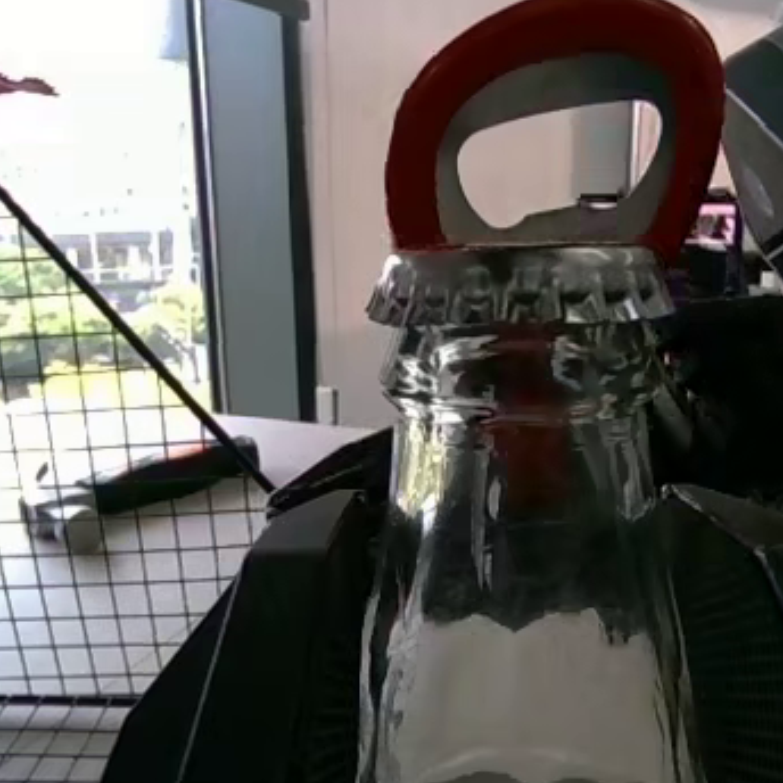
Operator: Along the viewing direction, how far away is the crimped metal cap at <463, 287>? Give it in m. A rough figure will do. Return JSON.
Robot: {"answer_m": 0.08}
